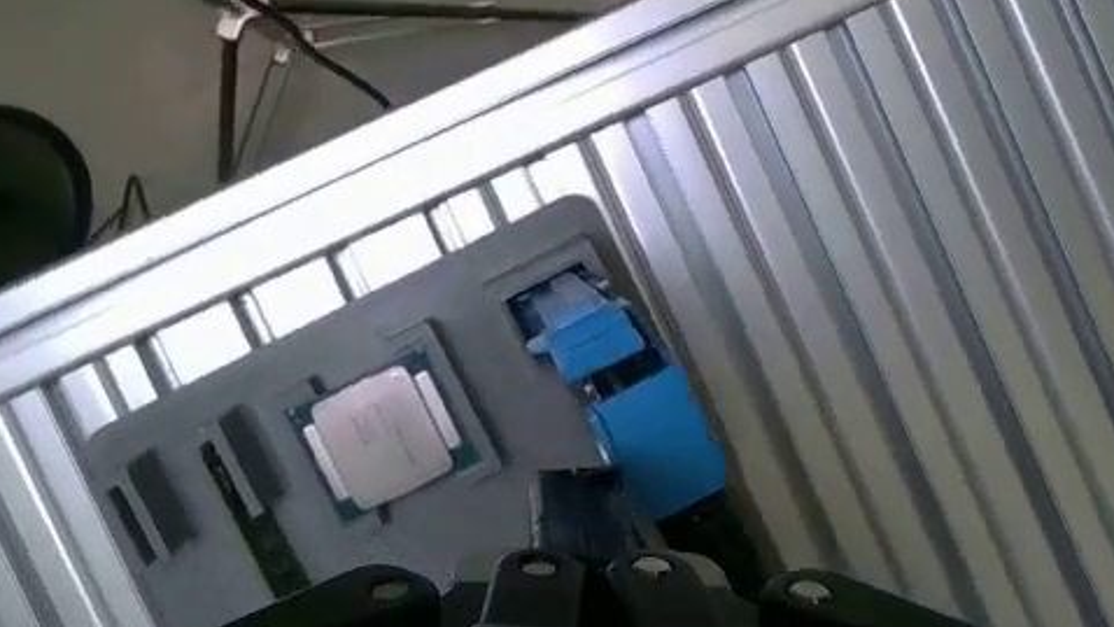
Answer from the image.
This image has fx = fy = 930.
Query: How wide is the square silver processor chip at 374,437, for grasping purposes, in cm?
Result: 4.7 centimeters
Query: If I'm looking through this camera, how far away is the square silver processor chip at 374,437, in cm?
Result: 32.0 centimeters
